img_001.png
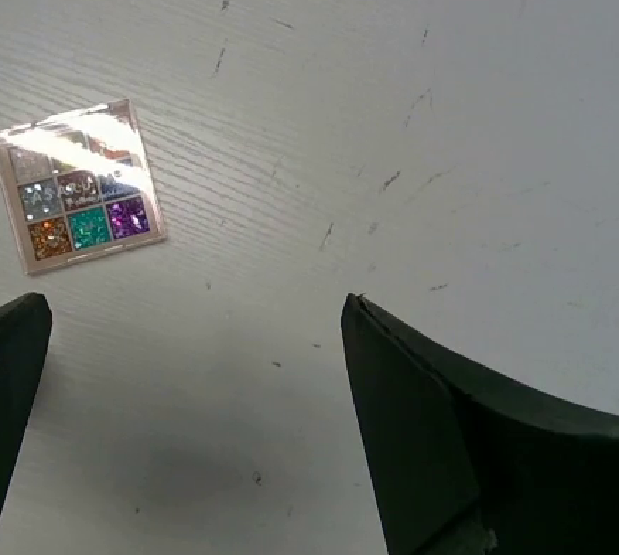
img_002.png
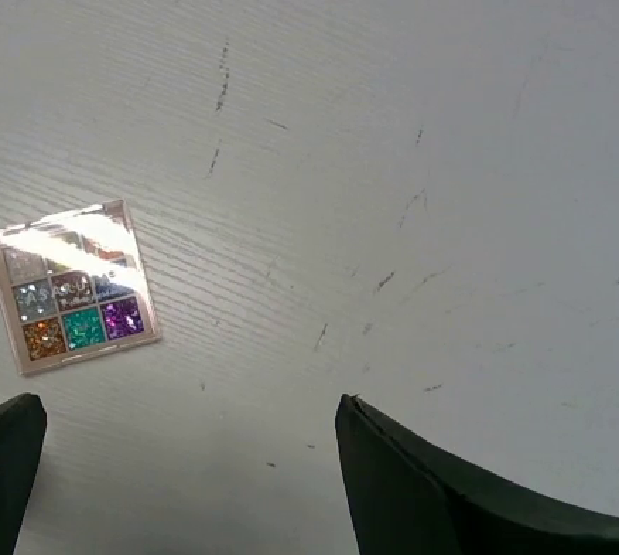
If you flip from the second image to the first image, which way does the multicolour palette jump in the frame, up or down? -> Up.
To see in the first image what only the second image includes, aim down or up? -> Up.
